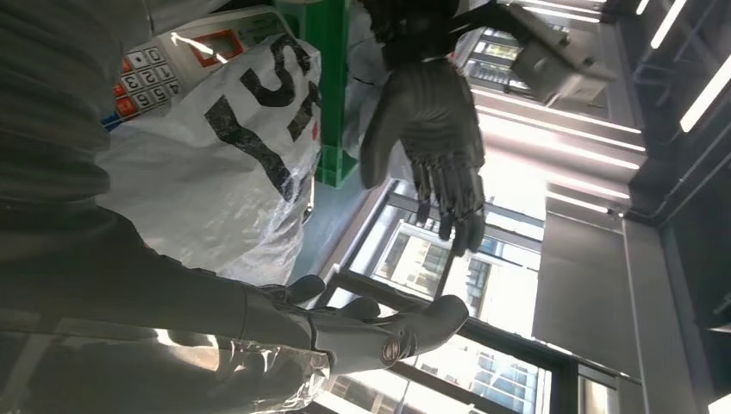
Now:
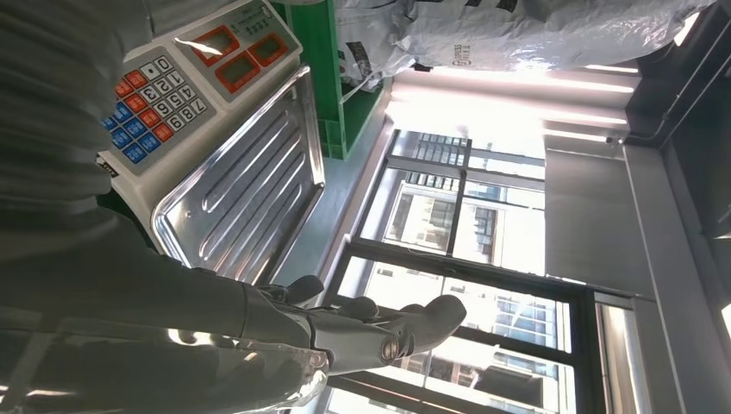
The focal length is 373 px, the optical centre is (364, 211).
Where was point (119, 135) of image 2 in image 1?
hidden
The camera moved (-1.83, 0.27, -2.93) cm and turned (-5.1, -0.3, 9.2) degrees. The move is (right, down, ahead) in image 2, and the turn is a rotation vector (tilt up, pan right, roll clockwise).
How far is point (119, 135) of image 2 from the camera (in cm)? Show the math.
Match in image 1: hidden, so can't triangulate
Depth by eye ≈ 29.7 cm
